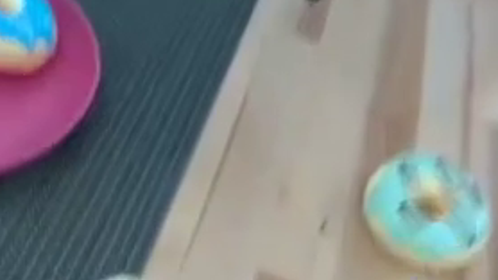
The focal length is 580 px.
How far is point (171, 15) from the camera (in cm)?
45.8
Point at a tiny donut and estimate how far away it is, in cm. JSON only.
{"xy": [427, 205], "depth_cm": 36.9}
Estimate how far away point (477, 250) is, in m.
0.364
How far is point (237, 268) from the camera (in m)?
0.347
